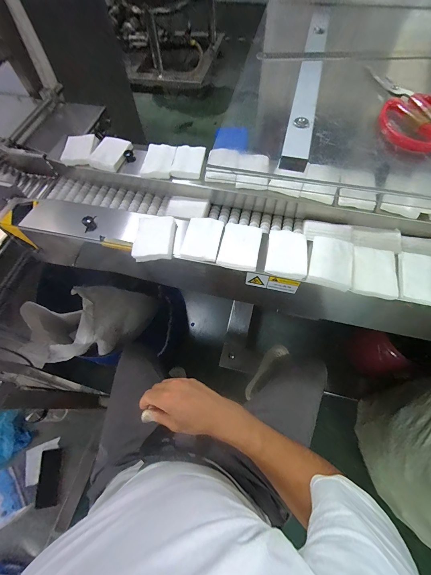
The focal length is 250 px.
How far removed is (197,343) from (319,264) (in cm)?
105.1

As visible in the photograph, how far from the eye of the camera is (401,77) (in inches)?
15.48

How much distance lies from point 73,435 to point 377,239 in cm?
112.3

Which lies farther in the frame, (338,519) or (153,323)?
(153,323)

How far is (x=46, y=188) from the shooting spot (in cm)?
68.8

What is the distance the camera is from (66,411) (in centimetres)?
89.9

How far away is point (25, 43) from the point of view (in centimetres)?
81.0

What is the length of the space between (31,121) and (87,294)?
58.7cm

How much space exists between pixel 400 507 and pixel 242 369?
67.4cm

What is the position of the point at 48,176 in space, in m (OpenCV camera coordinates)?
(-0.464, -0.310, 0.688)

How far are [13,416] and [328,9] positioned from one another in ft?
4.357

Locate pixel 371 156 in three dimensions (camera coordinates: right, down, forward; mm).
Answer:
(171, -144, 271)

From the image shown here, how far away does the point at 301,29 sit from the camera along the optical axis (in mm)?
464

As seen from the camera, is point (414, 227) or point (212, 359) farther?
point (212, 359)

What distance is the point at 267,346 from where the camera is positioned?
117.3cm

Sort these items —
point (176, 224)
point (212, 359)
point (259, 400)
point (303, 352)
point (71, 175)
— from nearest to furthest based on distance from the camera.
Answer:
point (176, 224)
point (259, 400)
point (71, 175)
point (303, 352)
point (212, 359)

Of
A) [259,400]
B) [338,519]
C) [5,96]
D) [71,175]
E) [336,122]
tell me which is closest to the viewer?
[338,519]

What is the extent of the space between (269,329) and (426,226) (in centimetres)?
76.3

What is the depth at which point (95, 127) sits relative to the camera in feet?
2.734

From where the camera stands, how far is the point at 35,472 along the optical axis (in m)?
0.802

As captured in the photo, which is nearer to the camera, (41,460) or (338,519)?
(338,519)

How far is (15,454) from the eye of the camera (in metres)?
0.828

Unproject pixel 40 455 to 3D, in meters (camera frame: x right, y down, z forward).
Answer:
(-0.588, 0.562, 0.830)
